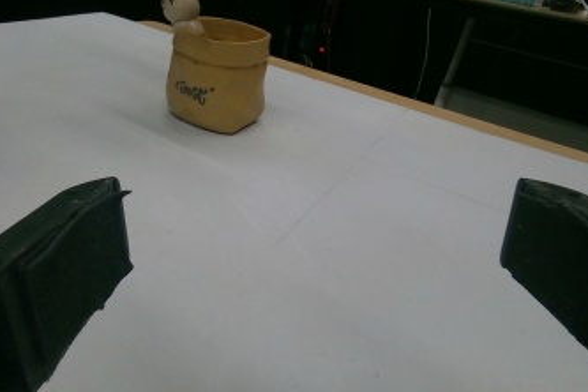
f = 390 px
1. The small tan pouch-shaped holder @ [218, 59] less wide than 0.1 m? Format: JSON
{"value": true}
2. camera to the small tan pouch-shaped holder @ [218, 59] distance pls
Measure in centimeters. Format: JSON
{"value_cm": 28.4}
